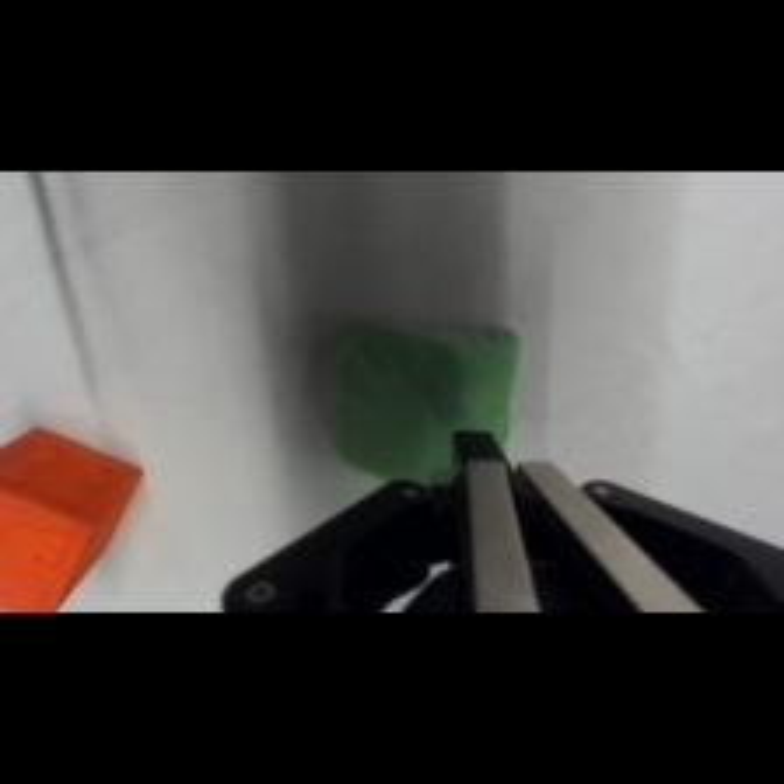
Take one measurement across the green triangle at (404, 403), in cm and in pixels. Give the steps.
Real span: about 8.7 cm
Endpoints: (334, 399), (509, 409)
Apparent span = sqrt((509 - 334)^2 + (409 - 399)^2) = 175 px
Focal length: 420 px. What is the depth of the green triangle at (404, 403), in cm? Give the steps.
Distance from the camera = focal length * real span / apparent span = 420 * 8.7 / 175 = 20.9 cm
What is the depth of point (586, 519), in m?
0.093
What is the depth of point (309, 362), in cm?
22.3
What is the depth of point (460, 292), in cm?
22.6
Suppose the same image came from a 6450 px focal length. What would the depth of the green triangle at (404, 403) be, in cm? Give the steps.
Distance from the camera = focal length * real span / apparent span = 6450 * 8.7 / 175 = 320.7 cm
